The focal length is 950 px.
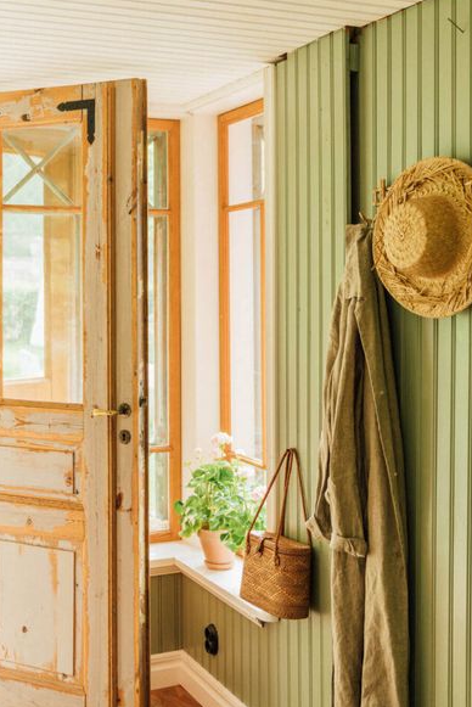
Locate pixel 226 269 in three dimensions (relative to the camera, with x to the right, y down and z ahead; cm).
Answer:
(-4, -35, 394)

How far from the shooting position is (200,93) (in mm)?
3705

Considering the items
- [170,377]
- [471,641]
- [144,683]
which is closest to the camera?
[471,641]

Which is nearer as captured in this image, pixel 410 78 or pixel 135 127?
pixel 410 78

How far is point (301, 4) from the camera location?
8.19ft

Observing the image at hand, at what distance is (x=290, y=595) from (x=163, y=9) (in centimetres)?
172

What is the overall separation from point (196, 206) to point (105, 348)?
3.26 ft

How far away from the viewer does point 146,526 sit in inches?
126

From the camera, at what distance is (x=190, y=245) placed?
156 inches

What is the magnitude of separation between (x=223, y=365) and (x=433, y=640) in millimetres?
1799

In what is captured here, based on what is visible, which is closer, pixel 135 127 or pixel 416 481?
pixel 416 481

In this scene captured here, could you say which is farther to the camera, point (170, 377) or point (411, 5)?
point (170, 377)

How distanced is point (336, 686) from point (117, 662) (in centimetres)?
93

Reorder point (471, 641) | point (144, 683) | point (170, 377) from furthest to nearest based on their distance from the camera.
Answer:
point (170, 377)
point (144, 683)
point (471, 641)

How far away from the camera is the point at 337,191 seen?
2756mm

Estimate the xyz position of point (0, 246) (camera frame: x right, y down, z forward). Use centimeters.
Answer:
(-84, -38, 343)

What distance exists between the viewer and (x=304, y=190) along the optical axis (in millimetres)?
2949

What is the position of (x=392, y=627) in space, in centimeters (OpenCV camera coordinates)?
(40, 71, 244)

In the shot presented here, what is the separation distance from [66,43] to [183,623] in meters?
2.31

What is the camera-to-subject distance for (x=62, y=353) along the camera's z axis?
131 inches

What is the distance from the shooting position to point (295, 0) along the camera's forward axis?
247cm

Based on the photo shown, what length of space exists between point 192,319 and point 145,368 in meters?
0.84

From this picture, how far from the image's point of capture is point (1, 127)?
3372 millimetres
